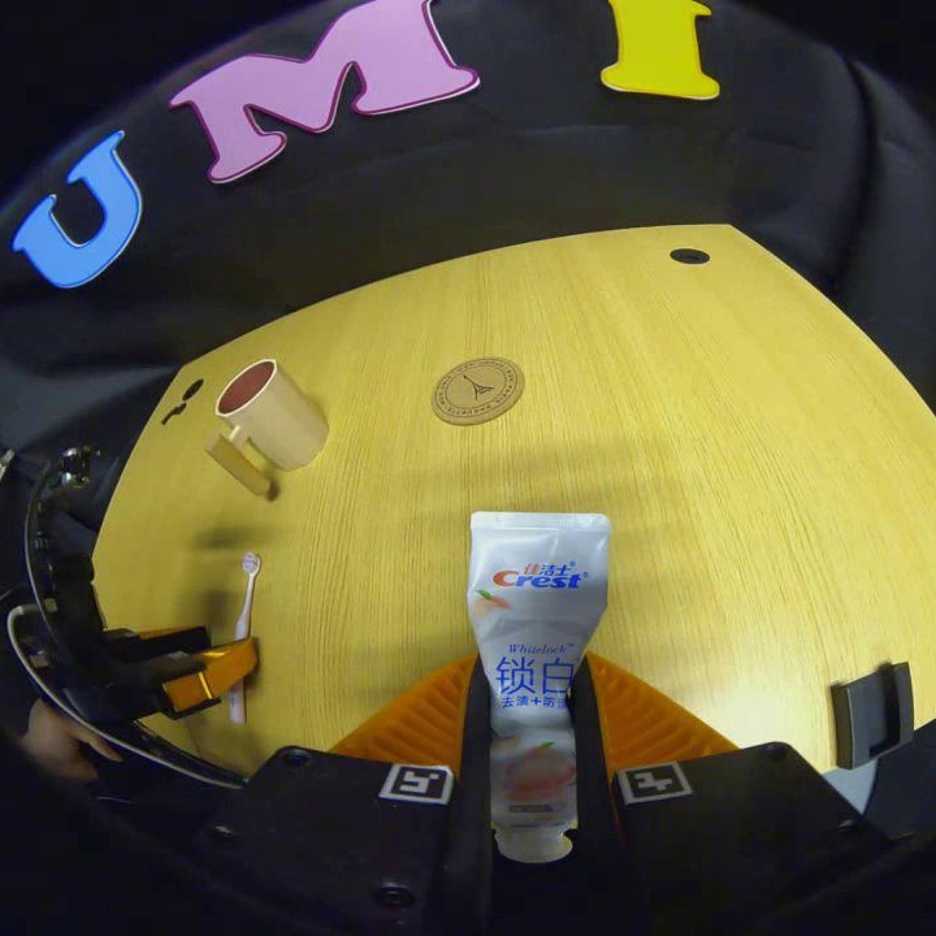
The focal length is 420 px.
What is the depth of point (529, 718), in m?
0.106
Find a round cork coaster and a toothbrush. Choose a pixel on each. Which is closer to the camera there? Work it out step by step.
Round cork coaster: pixel (476, 391), depth ≈ 39.5 cm
Toothbrush: pixel (250, 557), depth ≈ 32.4 cm
Comparison: 32.4 < 39.5
Closer to the camera: toothbrush
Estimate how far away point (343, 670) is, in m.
0.260
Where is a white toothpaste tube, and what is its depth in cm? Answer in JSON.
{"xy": [540, 550], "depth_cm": 13.2}
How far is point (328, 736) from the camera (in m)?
0.228
